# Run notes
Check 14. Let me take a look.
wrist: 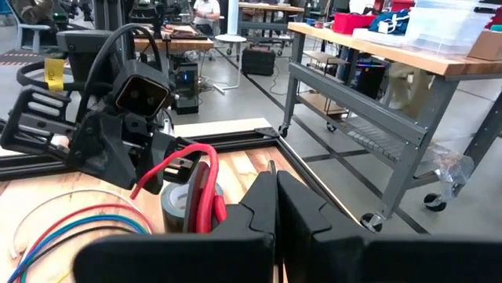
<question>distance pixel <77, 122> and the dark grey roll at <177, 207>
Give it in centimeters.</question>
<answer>distance from pixel <77, 122> to the dark grey roll at <177, 207> is roughly 22.0 cm</answer>
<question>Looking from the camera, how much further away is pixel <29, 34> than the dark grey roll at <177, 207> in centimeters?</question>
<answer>Relative to the camera, pixel <29, 34> is deeper than the dark grey roll at <177, 207> by 220.8 cm.</answer>
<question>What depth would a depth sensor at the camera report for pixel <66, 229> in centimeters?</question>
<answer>Relative to the camera, pixel <66, 229> sits at a depth of 43.9 cm.</answer>
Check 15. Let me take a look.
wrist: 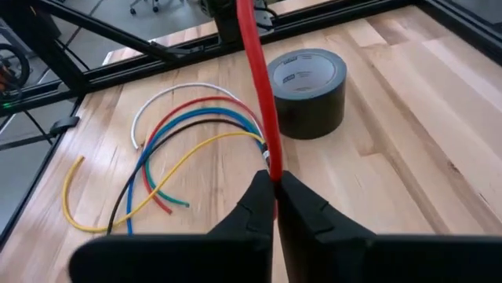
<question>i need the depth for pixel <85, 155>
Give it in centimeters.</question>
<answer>The camera is separated from pixel <85, 155> by 43.4 cm.</answer>
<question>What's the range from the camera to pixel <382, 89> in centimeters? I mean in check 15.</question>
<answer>The camera's distance to pixel <382, 89> comes out to 37.2 cm.</answer>
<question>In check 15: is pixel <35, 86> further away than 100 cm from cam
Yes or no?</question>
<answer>no</answer>
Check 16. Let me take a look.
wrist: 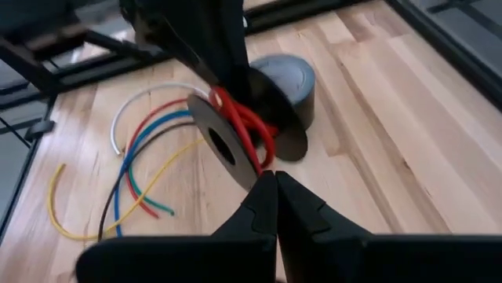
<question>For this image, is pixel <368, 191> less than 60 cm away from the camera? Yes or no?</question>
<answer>yes</answer>
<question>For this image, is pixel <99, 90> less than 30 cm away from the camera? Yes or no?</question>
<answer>no</answer>
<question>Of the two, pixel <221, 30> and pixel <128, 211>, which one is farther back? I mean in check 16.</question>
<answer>Between pixel <221, 30> and pixel <128, 211>, the one lying at greater depth is pixel <128, 211>.</answer>
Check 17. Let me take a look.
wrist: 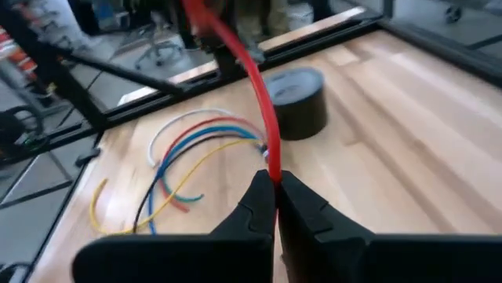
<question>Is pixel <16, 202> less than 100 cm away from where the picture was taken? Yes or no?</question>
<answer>no</answer>
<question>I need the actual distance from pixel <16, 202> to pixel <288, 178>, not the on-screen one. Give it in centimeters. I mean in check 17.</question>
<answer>As the crow flies, pixel <16, 202> to pixel <288, 178> is 277.7 cm.</answer>
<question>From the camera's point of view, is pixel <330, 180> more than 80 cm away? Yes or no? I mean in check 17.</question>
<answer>no</answer>
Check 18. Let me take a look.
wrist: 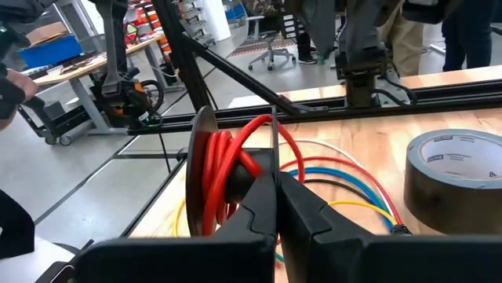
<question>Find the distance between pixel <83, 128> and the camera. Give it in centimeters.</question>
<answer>Pixel <83, 128> sits 320.2 cm from the camera.</answer>
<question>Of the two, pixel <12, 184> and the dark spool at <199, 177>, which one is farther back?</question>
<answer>Ranking pixel <12, 184> and the dark spool at <199, 177> by depth, the farther comes out as pixel <12, 184>.</answer>
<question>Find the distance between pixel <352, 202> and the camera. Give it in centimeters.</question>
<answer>Pixel <352, 202> lies at roughly 33.3 cm from the camera.</answer>
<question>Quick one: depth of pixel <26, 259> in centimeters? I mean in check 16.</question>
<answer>Measured from the camera, pixel <26, 259> is 35.0 cm away.</answer>
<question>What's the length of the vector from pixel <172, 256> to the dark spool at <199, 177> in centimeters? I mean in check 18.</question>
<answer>In the real scene, pixel <172, 256> and the dark spool at <199, 177> are separated by 7.5 cm, point to point.</answer>
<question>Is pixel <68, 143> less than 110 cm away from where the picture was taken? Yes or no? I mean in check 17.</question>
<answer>yes</answer>
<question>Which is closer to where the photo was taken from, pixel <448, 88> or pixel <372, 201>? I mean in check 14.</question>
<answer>The nearer to the camera, of pixel <448, 88> and pixel <372, 201>, is pixel <448, 88>.</answer>
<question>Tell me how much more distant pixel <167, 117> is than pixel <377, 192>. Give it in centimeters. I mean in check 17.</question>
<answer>The depth offset of pixel <167, 117> relative to pixel <377, 192> is 30.0 cm.</answer>
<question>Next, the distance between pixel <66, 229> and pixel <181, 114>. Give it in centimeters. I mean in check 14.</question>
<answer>The segment joining pixel <66, 229> and pixel <181, 114> has a length of 240.8 cm.</answer>
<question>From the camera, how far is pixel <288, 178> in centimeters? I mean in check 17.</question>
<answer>Seen from the camera, pixel <288, 178> lies at a depth of 9.5 cm.</answer>
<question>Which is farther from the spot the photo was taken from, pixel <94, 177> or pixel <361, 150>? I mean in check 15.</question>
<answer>Checking pixel <94, 177> against pixel <361, 150>, the farther from the camera turns out to be pixel <94, 177>.</answer>
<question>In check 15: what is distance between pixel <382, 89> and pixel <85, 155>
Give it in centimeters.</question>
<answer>Pixel <382, 89> and pixel <85, 155> are 49.4 cm apart.</answer>
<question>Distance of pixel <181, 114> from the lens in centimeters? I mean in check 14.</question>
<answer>In camera coordinates, pixel <181, 114> has a depth of 276.8 cm.</answer>
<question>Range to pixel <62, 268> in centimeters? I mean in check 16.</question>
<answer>By my estimate, pixel <62, 268> is 33.2 cm from the camera.</answer>
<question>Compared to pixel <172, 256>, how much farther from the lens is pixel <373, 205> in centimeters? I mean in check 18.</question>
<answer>The additional distance from the camera to pixel <373, 205>, beyond pixel <172, 256>, is 29.9 cm.</answer>
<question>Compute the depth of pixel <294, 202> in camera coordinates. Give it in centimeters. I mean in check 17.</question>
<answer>Along the camera's viewing axis, pixel <294, 202> is 7.5 cm out.</answer>
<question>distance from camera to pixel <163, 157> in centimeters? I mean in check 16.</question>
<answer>From the lens, pixel <163, 157> is about 40.1 cm away.</answer>
